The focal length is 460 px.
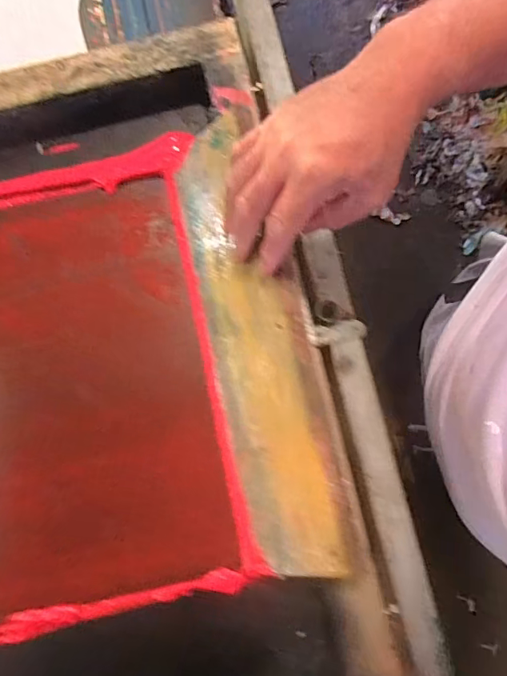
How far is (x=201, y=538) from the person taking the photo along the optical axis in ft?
1.36

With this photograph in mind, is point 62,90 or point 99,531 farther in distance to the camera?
point 62,90

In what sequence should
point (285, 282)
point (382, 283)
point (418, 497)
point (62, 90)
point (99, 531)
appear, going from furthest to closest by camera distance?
point (382, 283), point (418, 497), point (62, 90), point (99, 531), point (285, 282)

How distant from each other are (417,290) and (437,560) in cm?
83.2

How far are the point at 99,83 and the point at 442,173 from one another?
4.283 feet

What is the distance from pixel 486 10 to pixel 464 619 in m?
1.43

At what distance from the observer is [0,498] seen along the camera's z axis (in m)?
0.43

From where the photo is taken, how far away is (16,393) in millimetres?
449

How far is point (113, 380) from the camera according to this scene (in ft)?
1.47

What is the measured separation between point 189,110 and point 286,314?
271 mm

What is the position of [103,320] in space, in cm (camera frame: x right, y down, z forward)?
(-14.8, -1.7, 45.7)

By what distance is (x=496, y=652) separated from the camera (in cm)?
123.0

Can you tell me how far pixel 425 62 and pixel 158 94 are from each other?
0.28m

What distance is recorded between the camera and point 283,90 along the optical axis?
0.52 meters

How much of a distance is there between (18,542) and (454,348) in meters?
0.42

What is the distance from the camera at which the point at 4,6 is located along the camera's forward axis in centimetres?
52.8

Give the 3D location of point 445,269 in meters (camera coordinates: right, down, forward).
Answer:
(0.631, -0.226, 1.509)

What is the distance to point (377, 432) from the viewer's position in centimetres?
44.1

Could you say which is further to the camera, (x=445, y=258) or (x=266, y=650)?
(x=445, y=258)

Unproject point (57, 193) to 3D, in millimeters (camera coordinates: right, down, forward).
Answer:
(-204, -151, 480)

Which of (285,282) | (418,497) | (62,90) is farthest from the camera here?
(418,497)

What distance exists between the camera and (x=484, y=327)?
347mm

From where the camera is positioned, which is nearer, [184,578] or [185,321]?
[184,578]
